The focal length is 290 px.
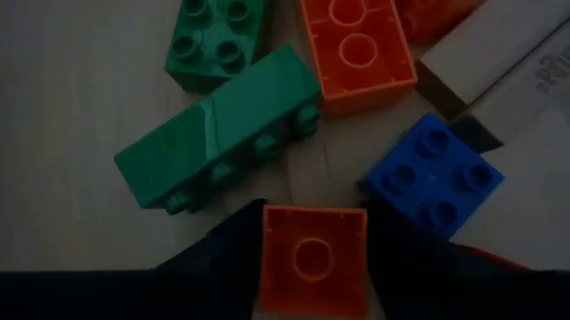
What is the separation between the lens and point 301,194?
11.0 cm

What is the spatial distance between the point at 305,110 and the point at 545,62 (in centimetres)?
7.7

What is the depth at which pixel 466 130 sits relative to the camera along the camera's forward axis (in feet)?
0.32

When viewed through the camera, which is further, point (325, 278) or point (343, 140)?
point (343, 140)

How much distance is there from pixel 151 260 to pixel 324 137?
3.21 inches

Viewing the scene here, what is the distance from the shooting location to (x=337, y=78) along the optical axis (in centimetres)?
9.7

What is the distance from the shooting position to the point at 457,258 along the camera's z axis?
0.06 metres

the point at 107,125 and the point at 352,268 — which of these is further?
the point at 107,125

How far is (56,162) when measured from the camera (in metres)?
0.12

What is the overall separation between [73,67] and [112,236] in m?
0.08

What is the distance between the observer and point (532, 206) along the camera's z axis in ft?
0.34

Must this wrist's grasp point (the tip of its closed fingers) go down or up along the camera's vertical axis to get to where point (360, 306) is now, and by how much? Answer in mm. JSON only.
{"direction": "down", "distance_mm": 25}

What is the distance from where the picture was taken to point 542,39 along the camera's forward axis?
0.306ft

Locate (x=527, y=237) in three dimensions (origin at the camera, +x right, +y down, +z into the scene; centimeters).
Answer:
(8.6, 2.7, 10.2)

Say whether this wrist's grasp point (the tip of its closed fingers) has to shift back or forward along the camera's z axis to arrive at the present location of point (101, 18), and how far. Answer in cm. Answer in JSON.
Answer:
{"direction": "forward", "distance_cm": 1.8}

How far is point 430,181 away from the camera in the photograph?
0.09m

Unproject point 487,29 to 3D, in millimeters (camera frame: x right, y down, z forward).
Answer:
(67, -45, 96)

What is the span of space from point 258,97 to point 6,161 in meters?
0.12

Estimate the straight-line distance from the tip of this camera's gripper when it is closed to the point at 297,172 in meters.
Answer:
0.02

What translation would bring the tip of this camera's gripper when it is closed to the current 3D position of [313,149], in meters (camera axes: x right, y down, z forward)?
(-0.001, -0.023, 0.002)

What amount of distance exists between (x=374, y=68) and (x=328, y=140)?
0.03m

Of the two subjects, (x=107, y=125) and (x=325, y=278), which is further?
(x=107, y=125)

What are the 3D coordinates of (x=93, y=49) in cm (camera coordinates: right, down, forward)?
(-8.5, -5.0, 12.5)

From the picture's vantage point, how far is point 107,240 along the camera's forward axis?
4.43 inches
